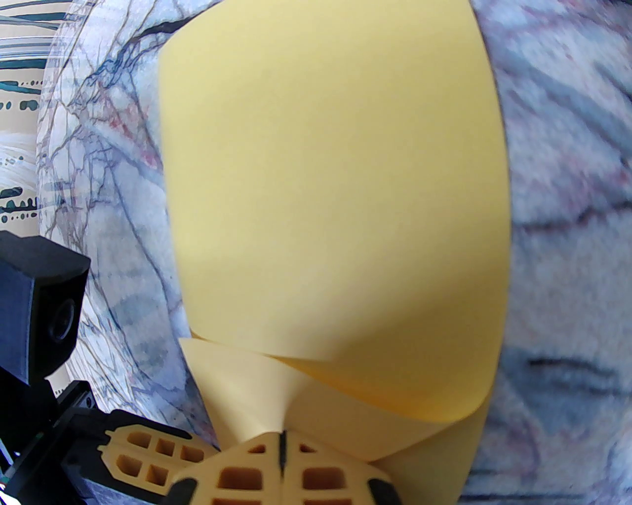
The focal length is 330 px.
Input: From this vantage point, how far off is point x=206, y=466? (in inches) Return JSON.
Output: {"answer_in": 2.5}
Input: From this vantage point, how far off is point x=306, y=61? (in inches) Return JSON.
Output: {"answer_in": 2.6}
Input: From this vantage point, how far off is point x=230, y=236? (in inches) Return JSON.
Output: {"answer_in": 3.7}
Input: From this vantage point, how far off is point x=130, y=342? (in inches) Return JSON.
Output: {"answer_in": 6.8}
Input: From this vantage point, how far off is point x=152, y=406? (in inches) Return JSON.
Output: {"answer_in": 6.7}
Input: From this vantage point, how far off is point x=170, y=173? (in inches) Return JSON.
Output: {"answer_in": 4.3}
